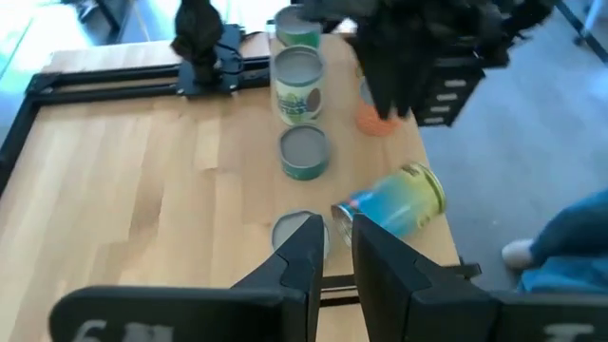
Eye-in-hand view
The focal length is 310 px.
Along the tool axis, the blue-and-yellow can seen at x=402, y=202 sits beyond the tool tip by 7.1 inches.
I need to move sideways to line up with the blue-and-yellow can seen at x=402, y=202, and the move is 3.3 inches right.
